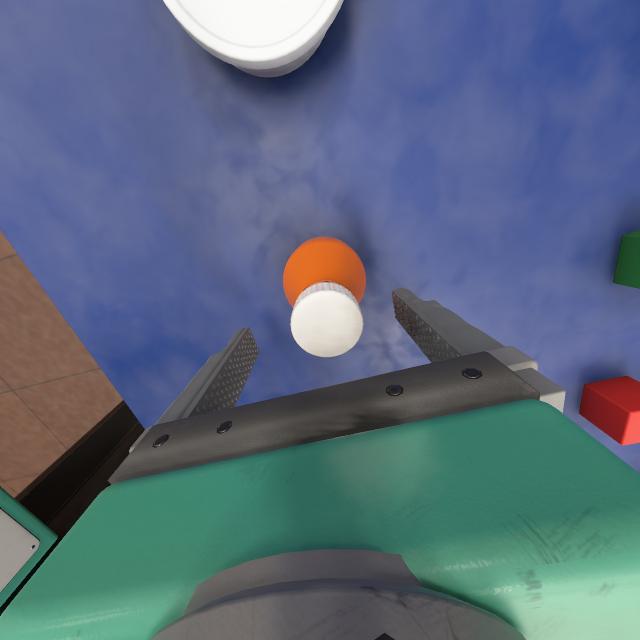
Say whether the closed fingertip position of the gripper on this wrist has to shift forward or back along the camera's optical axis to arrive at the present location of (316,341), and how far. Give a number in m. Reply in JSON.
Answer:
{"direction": "back", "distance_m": 0.073}

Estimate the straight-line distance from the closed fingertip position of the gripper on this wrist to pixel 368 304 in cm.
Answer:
6.9

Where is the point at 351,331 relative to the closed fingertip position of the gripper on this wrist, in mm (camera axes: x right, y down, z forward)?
(13, 3, -75)

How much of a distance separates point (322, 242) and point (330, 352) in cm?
9.0

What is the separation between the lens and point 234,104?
0.18 m

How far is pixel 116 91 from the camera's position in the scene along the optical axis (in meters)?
0.17

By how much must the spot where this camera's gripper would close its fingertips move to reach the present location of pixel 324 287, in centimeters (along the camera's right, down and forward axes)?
(0.0, -1.7, -7.5)

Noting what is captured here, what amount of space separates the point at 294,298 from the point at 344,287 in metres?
0.04

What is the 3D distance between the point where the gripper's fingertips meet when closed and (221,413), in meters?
0.12

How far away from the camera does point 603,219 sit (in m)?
0.20

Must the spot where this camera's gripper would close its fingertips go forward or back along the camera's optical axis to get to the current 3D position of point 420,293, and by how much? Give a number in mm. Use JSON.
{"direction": "forward", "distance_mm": 44}

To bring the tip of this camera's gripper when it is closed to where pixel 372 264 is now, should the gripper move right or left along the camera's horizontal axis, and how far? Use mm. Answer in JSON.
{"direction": "right", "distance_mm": 46}

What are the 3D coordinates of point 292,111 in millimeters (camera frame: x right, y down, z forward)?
(-20, -154, 177)

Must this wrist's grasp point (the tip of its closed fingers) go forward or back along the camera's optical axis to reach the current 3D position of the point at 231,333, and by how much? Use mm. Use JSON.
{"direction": "forward", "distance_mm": 60}

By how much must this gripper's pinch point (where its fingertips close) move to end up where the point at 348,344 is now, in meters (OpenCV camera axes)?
(0.012, 0.009, -0.072)

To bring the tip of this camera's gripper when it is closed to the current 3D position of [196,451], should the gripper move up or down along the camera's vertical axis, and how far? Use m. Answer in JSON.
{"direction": "down", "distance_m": 0.033}

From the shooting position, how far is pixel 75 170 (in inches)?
7.56

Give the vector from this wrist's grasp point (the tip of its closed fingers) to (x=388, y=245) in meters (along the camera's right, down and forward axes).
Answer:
(0.059, -0.069, 0.027)

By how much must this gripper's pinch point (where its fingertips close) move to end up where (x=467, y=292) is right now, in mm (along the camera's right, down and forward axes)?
(139, -29, 43)
